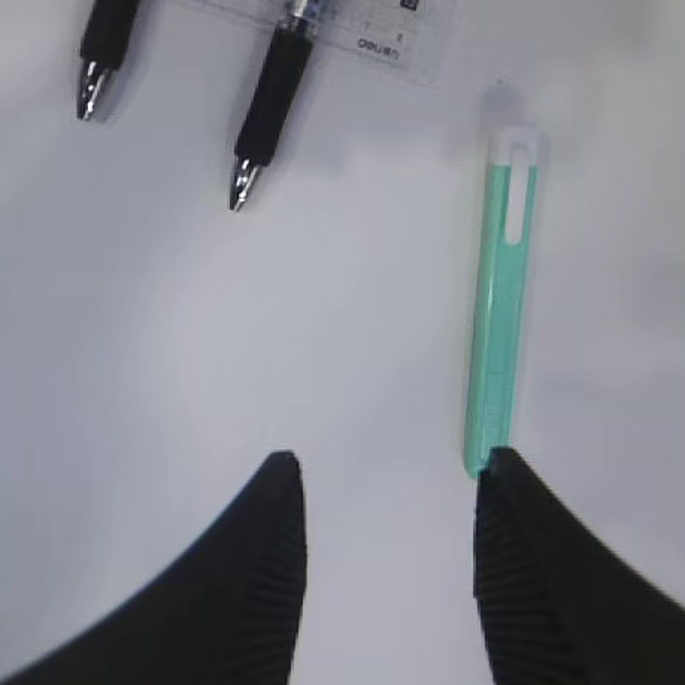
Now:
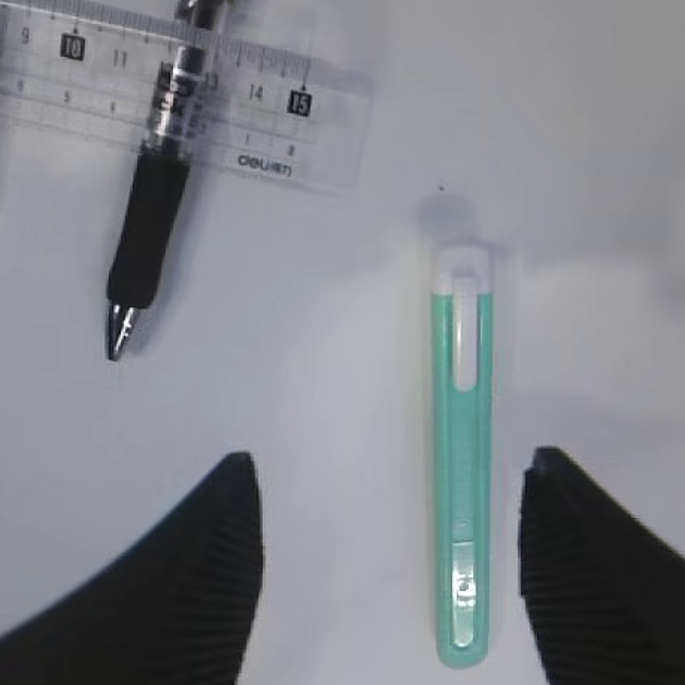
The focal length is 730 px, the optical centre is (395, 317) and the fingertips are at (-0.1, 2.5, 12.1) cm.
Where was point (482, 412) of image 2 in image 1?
[521, 268]
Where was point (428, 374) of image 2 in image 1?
[478, 238]
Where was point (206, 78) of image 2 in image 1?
out of view
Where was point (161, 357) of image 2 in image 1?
[274, 210]
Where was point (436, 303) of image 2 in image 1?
[495, 173]
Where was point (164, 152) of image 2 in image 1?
[298, 31]
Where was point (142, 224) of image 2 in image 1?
[270, 90]
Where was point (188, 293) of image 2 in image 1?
[296, 159]
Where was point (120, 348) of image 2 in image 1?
[241, 200]
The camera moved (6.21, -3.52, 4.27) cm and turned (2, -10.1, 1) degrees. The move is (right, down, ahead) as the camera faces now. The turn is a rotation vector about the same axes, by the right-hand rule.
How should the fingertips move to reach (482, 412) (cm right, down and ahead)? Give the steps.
In image 1: (521, 268)
Lens distortion: small
Corrected for the turn = (521, 268) rotated by (-2, 10.1, -1) degrees = (658, 288)
Parallax in x = 658 - 482 = 176 px
Pixels from centre = 658 - 395 = 263 px
Depth = (focal length * move right - pixels from centre * move ahead) / parallax = (730 * 6.21 - 263 * 4.27) / 176 = (4533.3 - 1123.01) / 176 = 3410.29 / 176 = 19.4 cm
Right of the camera = (x - centre x) * depth / focal length = (482 - 395) * 19.4 / 730 = 2.3 cm
Down from the camera = (y - centre y) * depth / focal length = (412 - 317) * 19.4 / 730 = 2.5 cm
Offset = (right, down, depth) - fingertips = (2.3, 2.5, 19.4) - (-0.1, 2.5, 12.1) = (2.4, 0.0, 7.3) cm
Between the fingers? no
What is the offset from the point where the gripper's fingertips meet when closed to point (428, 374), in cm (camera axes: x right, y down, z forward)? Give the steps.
In image 1: (478, 238)
Lens distortion: small
Corrected for the turn = (478, 238) rotated by (-2, 10.1, -1) degrees = (611, 259)
Parallax in x = 611 - 428 = 183 px
Pixels from centre = 611 - 395 = 216 px
Depth = (focal length * move right - pixels from centre * move ahead) / parallax = (730 * 6.21 - 216 * 4.27) / 183 = (4533.3 - 922.32) / 183 = 3610.98 / 183 = 19.7 cm
Right of the camera = (x - centre x) * depth / focal length = (428 - 395) * 19.7 / 730 = 0.9 cm
Down from the camera = (y - centre y) * depth / focal length = (374 - 317) * 19.7 / 730 = 1.5 cm
Offset = (right, down, depth) - fingertips = (0.9, 1.5, 19.7) - (-0.1, 2.5, 12.1) = (1.0, -1.0, 7.6) cm
Between the fingers? no
